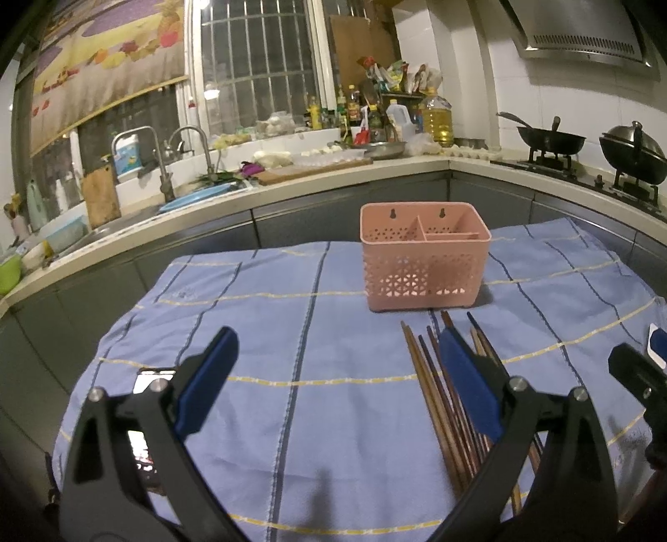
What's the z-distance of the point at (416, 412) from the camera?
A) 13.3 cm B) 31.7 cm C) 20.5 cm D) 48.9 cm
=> C)
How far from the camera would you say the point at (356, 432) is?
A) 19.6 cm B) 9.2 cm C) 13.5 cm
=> A)
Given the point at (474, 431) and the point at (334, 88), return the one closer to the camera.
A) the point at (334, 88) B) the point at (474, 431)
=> B)
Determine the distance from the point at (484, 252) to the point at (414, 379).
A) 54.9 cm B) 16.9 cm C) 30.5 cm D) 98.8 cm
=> B)
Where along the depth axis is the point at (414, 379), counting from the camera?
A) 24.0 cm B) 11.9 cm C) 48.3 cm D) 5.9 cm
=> A)
